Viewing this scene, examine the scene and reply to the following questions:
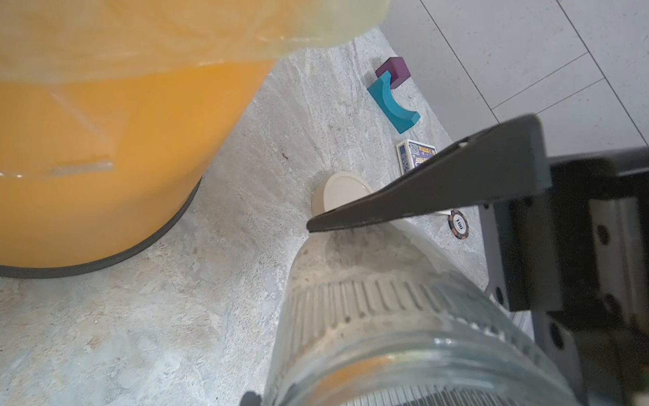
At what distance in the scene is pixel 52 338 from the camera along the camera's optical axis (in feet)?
0.605

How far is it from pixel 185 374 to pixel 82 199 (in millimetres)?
158

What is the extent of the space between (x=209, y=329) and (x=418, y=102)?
1.436 ft

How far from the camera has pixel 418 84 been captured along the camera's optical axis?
24.06 inches

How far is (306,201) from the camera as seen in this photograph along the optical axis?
0.342 m

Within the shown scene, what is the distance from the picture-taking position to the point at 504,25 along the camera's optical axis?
0.518 meters

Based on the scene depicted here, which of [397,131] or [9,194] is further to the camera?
[397,131]

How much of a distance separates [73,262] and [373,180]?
0.319m

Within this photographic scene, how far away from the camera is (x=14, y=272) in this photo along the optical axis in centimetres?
17.4

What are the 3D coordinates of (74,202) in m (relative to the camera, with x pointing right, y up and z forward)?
(-0.098, 0.000, 0.118)

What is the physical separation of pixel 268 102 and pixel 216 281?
0.185 meters

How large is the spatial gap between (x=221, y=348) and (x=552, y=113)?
1.805 feet

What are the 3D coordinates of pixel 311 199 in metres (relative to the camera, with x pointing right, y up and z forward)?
(-0.017, 0.003, 0.347)

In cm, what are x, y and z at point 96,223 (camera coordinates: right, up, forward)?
(-11.1, -0.9, 14.7)

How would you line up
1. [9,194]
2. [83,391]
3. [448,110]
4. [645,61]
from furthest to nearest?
[448,110], [645,61], [83,391], [9,194]

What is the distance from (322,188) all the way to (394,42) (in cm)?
36.7

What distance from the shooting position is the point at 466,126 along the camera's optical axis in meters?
0.609

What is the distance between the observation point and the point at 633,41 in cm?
46.6

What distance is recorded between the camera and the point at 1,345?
0.169 meters

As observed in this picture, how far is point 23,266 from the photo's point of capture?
16.9 centimetres

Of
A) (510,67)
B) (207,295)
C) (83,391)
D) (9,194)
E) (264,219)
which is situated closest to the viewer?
(9,194)

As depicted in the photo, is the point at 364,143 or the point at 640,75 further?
the point at 640,75

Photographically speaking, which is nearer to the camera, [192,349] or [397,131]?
[192,349]
